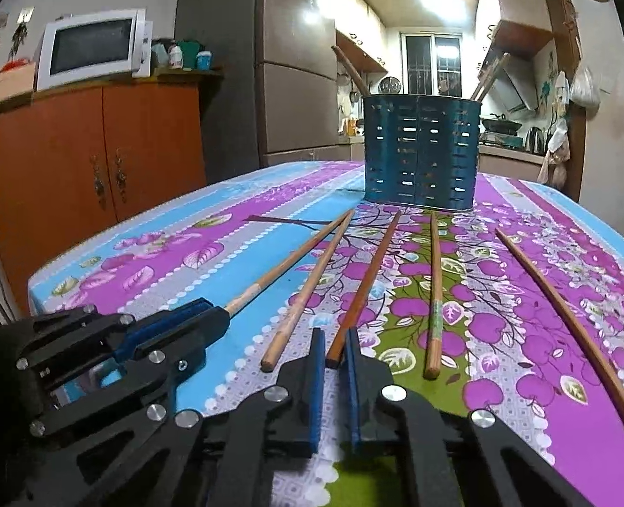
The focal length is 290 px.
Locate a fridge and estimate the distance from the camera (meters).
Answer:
[296,68], 0.983 meters

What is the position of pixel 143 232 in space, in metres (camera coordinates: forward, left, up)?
(0.328, 0.221, 0.030)

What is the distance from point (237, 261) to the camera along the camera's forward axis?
0.738ft

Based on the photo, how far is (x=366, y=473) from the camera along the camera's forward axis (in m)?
0.07

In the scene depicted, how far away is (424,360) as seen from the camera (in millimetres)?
116

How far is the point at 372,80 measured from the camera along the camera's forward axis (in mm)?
3093

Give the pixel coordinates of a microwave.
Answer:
(94, 48)

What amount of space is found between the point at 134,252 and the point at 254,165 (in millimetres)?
819

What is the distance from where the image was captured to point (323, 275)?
194 mm

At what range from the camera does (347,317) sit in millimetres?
144

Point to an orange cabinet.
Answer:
(89, 167)

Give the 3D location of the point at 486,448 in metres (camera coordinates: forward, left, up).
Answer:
(0.048, -0.042, -0.047)

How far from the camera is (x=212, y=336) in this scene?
0.13 meters

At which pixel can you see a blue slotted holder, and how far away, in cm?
[420, 159], 31.0 cm

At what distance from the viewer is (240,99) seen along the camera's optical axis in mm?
944

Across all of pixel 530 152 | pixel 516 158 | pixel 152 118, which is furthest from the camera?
pixel 530 152

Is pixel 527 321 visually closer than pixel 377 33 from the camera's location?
Yes

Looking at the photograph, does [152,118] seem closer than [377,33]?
Yes

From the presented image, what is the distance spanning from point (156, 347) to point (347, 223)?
21.4cm

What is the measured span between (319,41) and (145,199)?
39.61 inches

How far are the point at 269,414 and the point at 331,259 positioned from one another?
15.4 cm
